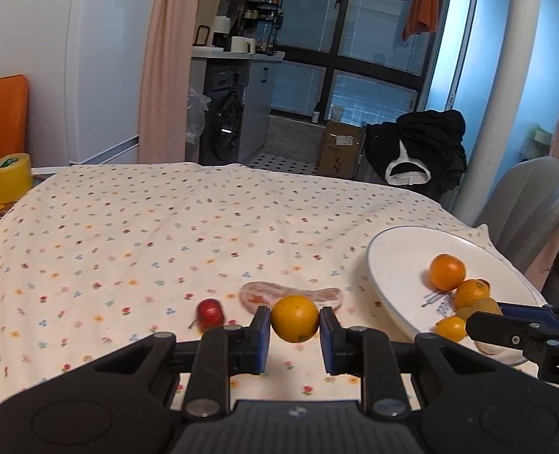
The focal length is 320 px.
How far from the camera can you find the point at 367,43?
91.13 inches

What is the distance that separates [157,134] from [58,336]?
109.1 cm

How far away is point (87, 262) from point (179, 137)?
108.7 cm

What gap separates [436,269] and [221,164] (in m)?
1.777

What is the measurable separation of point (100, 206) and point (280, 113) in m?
2.629

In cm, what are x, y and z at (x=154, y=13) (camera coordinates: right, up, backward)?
(-45.2, 75.5, -87.9)

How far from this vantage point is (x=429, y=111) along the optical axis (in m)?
1.155

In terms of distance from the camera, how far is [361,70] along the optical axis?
243.1 cm

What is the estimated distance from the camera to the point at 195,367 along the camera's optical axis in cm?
7.7

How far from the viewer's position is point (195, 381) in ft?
0.229

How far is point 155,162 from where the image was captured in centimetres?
118.5

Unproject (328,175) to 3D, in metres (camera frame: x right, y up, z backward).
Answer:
(0.388, 0.418, -2.530)

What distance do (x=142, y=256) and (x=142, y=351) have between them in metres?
0.222

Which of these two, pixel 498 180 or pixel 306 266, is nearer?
pixel 306 266

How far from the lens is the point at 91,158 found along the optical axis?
86.9cm

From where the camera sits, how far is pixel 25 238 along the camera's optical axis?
0.259m

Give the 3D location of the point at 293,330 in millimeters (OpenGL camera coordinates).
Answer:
(6, -48, -142)

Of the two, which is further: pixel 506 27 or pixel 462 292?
pixel 506 27

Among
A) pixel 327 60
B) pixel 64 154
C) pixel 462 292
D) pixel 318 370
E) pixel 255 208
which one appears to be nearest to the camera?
pixel 318 370

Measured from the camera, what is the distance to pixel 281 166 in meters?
2.623

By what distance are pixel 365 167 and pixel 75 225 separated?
112.5 cm

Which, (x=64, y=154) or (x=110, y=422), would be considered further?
(x=64, y=154)

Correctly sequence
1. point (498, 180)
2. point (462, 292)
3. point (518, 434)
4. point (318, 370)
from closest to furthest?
point (518, 434), point (318, 370), point (462, 292), point (498, 180)
